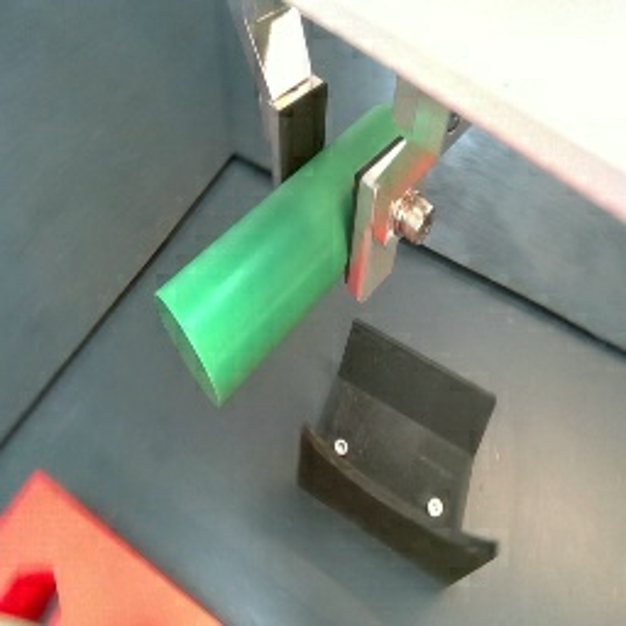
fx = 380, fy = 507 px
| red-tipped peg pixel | Not found |
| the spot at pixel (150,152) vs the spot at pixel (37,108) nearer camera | spot at pixel (37,108) |
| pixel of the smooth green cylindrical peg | (275,270) |
